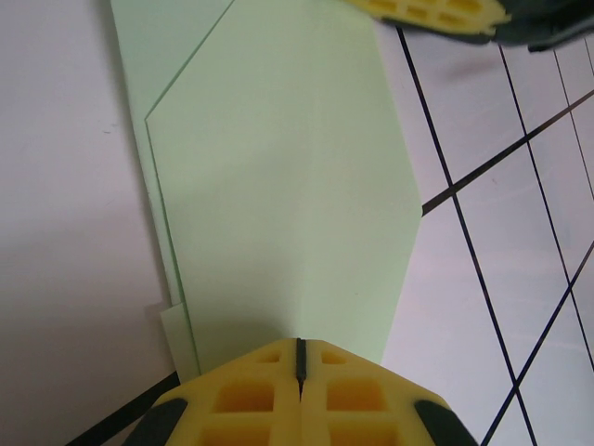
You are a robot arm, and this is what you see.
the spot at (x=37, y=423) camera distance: 7 cm
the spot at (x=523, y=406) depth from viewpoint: 18 cm
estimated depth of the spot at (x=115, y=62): 8 cm
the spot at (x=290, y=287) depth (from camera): 10 cm
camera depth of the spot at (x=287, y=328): 10 cm
